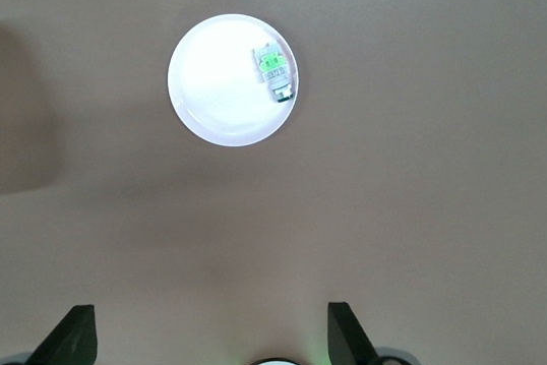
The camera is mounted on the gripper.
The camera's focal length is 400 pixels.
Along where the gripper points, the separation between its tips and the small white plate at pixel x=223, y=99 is 43 centimeters.
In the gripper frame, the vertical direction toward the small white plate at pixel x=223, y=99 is up.
